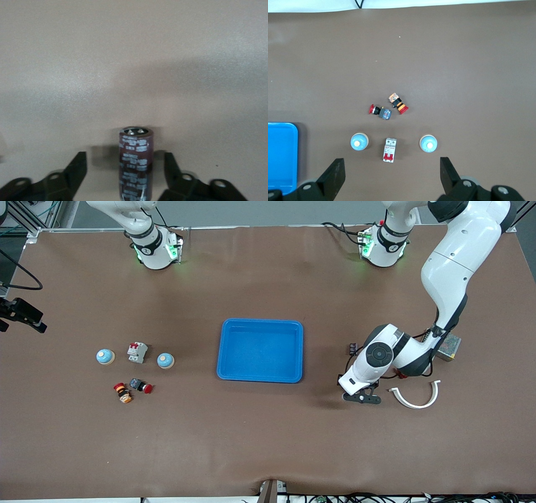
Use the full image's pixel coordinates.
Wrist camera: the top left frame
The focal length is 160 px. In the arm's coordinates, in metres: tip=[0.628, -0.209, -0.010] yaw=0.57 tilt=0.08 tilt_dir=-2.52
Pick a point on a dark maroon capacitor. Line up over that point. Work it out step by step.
Dark maroon capacitor: at (135, 159)
Going straight down, the gripper lands at: (125, 163)
Gap right in the image ≈ 0.014 m
Gap up in the image ≈ 0.021 m
Image right, in the arm's axes = (cos(yaw), sin(yaw)) = (cos(0.57), sin(0.57)) = (0.842, 0.540)
Image up, in the arm's axes = (-sin(yaw), cos(yaw)) = (-0.540, 0.842)
Move = gap right · image right + gap up · image up = 0.014 · (0.842, 0.540) + 0.021 · (-0.540, 0.842) = (0.000, 0.025) m
Target = tip + move = (0.628, -0.209) + (0.000, 0.025) = (0.628, -0.184) m
Length of the move = √(0.000² + 0.025²) = 0.025 m
Already lined up (within 0.02 m)? 0.025 ≥ 0.02, so no
